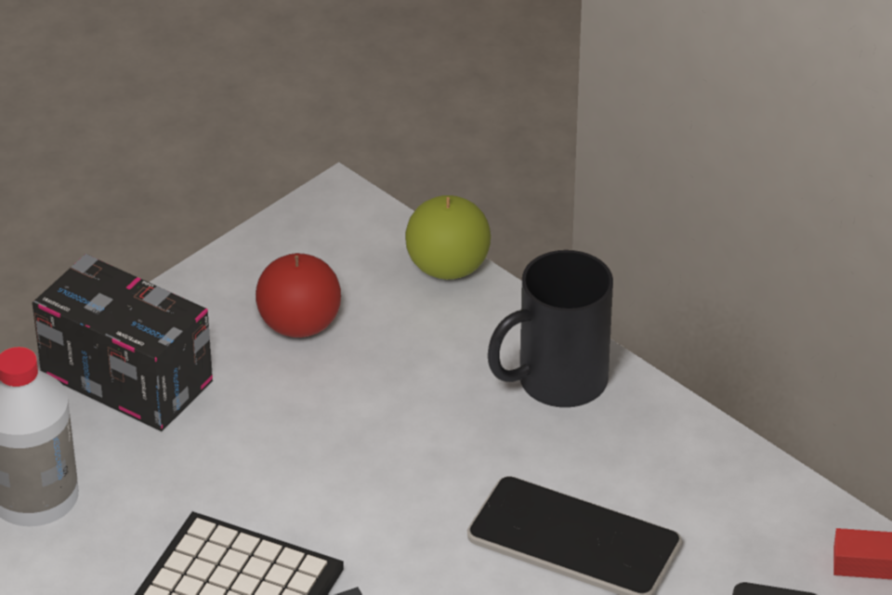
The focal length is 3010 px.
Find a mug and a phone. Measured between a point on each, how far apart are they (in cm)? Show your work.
Mug: at (560, 329), depth ≈ 237.8 cm
Phone: at (574, 537), depth ≈ 231.8 cm
Gap across the image ≈ 16.0 cm
Depth gap = 237.8 - 231.8 = 6.0 cm
Total distance = √(gap across the image² + depth gap²) = √(16.0² + 6.0²) = 17.1 cm
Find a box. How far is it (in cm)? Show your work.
Position in the image: (124, 341)
Edges: (35, 299), (210, 382)
Apparent span = √((210 - 35)² + (382 - 299)²) = 194 px
True span ≈ 15.8 cm
Depth = focal length × true span / apparent span = 3010 × 15.8 / 194 = 245.1 cm
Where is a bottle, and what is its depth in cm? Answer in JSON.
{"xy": [34, 443], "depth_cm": 228.0}
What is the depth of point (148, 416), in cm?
241.2
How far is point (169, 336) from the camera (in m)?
2.378
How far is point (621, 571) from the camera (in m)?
2.292
